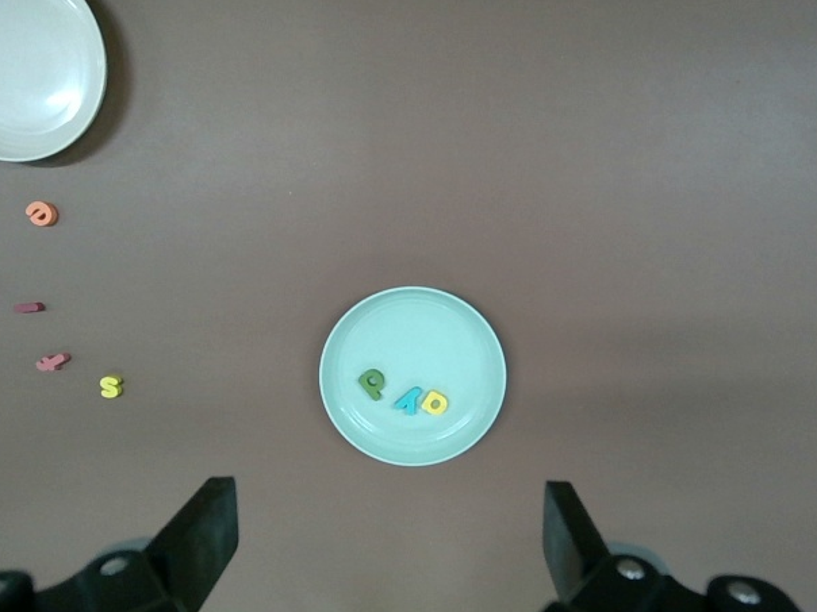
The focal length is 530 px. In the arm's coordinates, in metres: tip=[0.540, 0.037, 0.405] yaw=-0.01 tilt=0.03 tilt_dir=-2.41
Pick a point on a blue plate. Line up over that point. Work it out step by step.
Blue plate: pixel (413, 377)
Going straight down, the gripper lands at: (424, 306)
Error right in the image ~ -0.014 m
Error up in the image ~ -0.080 m
Image right, in the arm's axes = (cos(yaw), sin(yaw)) = (cos(-0.01), sin(-0.01)) = (1.000, -0.010)
Image up, in the arm's axes = (-sin(yaw), cos(yaw)) = (0.010, 1.000)
Move = error right * image right + error up * image up = -0.014 * (1.000, -0.010) + (-0.080) * (0.010, 1.000) = (-0.015, -0.080) m
New position = tip + move = (0.540, 0.037) + (-0.015, -0.080) = (0.525, -0.043) m
Length of the move = sqrt((-0.015)**2 + (-0.080)**2) = 0.081 m
Lined up before moving (within 0.02 m)? 0.081 >= 0.02, so no
